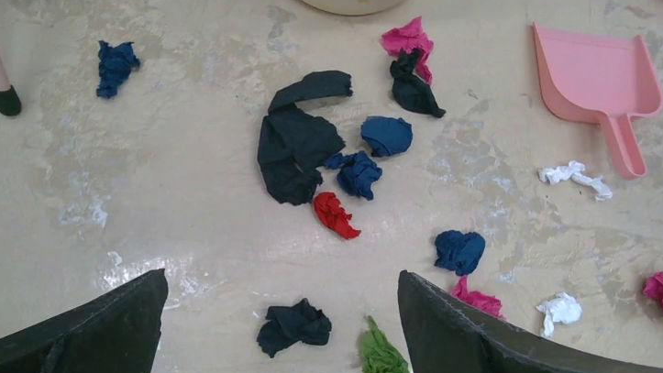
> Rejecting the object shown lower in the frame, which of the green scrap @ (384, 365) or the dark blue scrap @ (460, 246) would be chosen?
the dark blue scrap
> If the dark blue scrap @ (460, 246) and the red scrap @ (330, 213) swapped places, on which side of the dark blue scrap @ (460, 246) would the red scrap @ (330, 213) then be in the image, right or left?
right
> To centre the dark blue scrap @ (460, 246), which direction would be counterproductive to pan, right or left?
left
